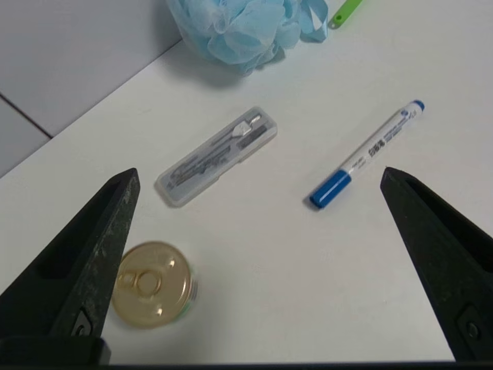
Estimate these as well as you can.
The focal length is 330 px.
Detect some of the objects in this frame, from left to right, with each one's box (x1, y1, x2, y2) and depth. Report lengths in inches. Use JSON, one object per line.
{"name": "gold tin can", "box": [112, 242, 197, 328], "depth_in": 10.3}
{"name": "clear plastic case", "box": [156, 107, 277, 207], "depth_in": 12.6}
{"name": "blue whiteboard marker", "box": [310, 100, 425, 209], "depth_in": 12.2}

